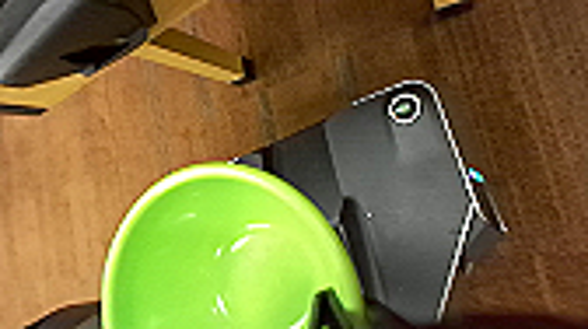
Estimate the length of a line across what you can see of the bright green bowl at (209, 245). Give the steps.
Actual size ≈ 10.8 cm
Opposite edges: (110, 245), (341, 245)
Size in the image = 341 − 110 = 231 px
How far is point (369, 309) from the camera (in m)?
0.113
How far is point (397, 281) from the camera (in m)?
0.560
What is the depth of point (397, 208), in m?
0.569
